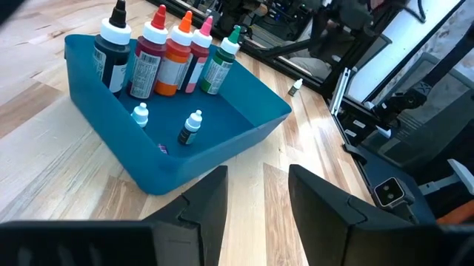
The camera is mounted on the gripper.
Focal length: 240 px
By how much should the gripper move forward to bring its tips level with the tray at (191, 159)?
3.7in ahead.
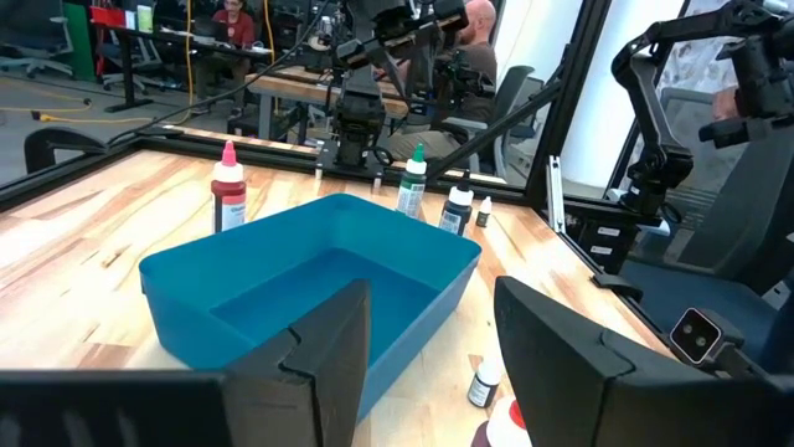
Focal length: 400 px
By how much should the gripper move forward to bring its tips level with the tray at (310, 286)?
10.7in ahead.
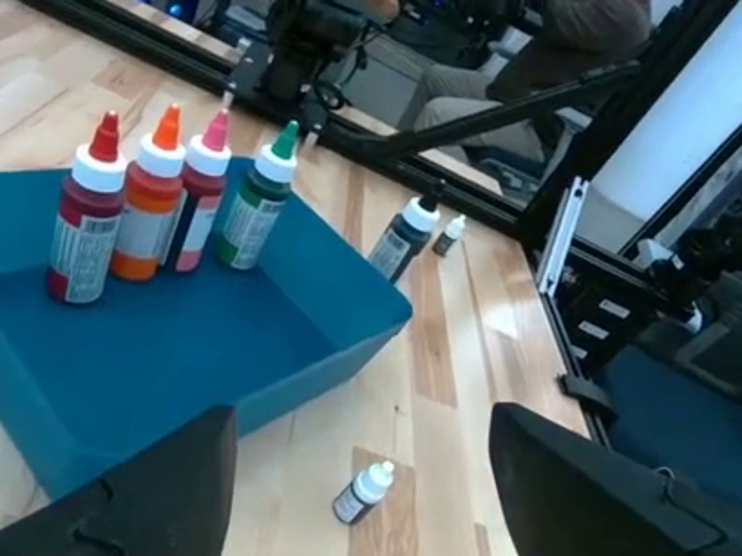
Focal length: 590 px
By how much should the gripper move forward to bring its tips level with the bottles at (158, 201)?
10.6in ahead.
